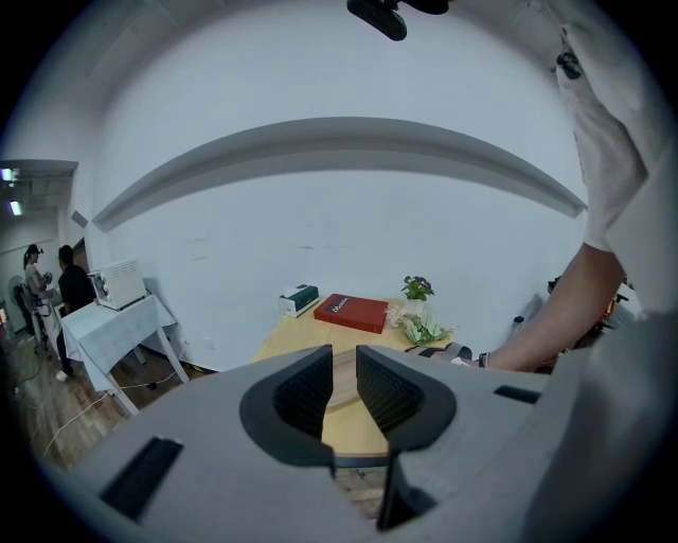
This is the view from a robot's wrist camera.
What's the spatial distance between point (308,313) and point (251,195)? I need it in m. About 0.592 meters apart.
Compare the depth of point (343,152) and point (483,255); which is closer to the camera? The nearer one is point (343,152).
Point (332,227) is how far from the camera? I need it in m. About 0.687 meters.
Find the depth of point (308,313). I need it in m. Roughly 0.613 meters from the viewpoint.
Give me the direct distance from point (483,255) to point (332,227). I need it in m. About 0.826 meters.
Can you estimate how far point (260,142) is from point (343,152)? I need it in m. Straight line: 0.371 meters.
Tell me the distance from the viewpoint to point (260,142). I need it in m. The depth is 0.544 meters.
